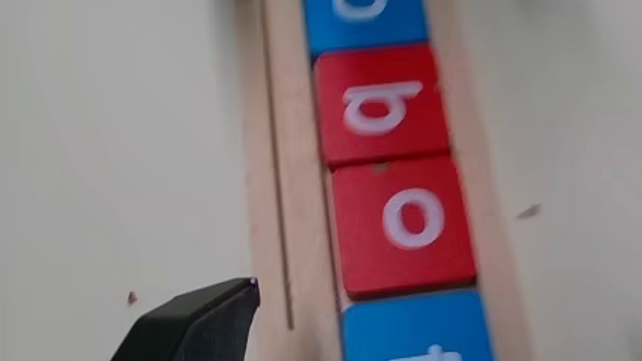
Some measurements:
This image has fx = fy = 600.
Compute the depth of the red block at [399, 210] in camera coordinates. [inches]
About 4.8 inches
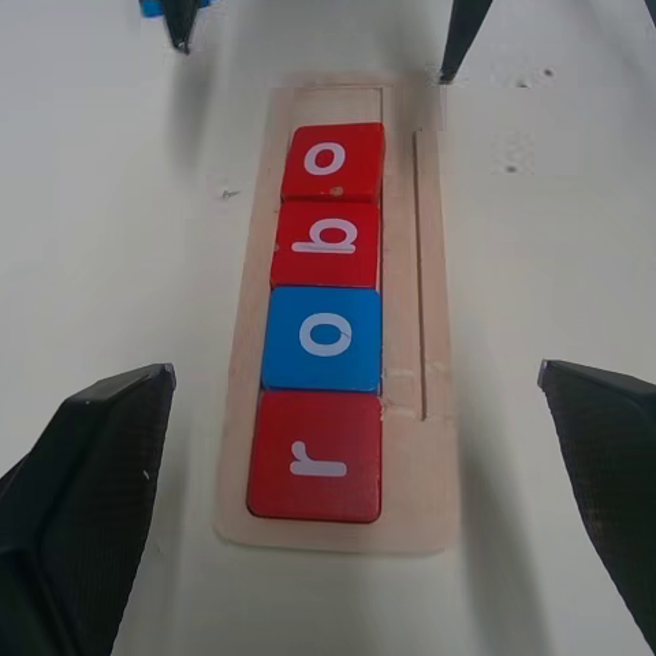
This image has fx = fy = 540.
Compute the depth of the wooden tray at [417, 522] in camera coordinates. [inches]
About 4.5 inches
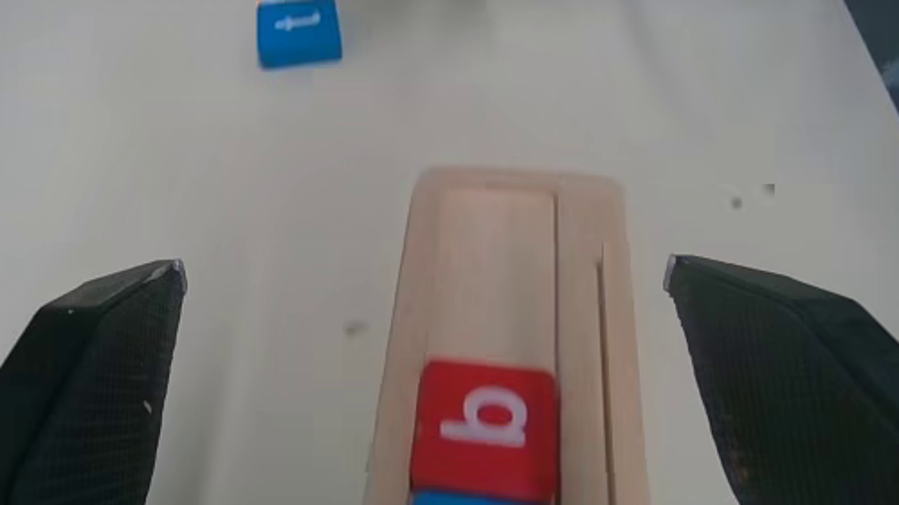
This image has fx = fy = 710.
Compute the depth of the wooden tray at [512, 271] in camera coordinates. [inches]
About 7.0 inches
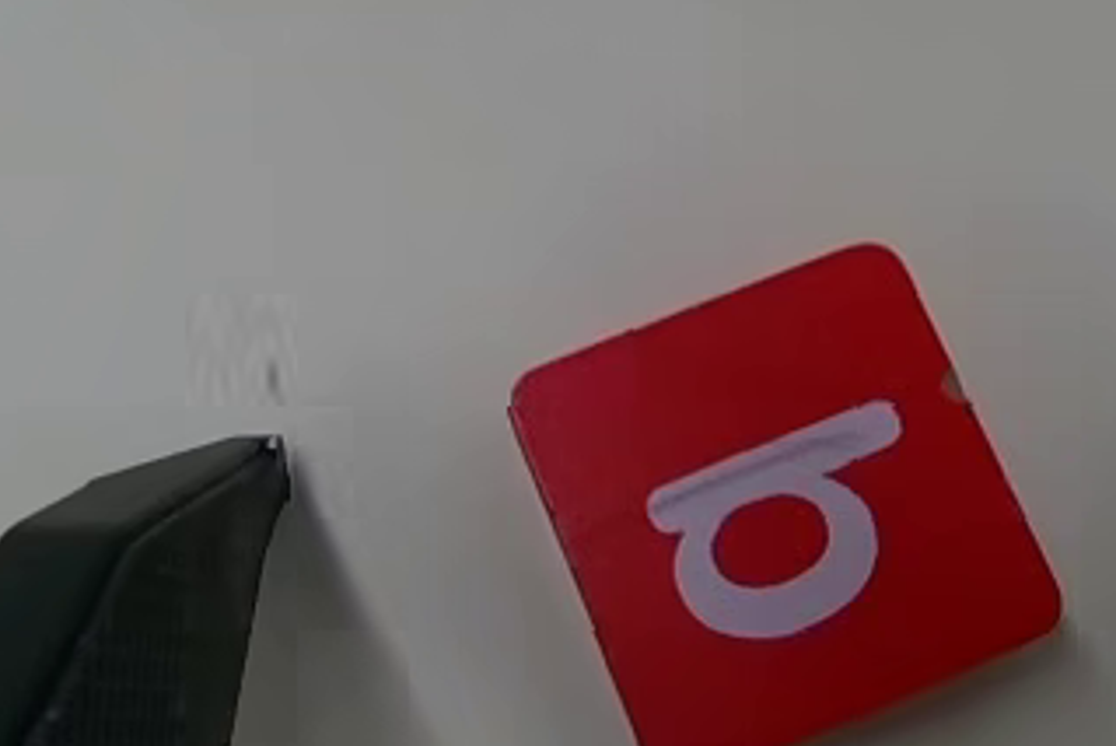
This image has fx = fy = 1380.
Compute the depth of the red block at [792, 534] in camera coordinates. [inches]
About 3.6 inches
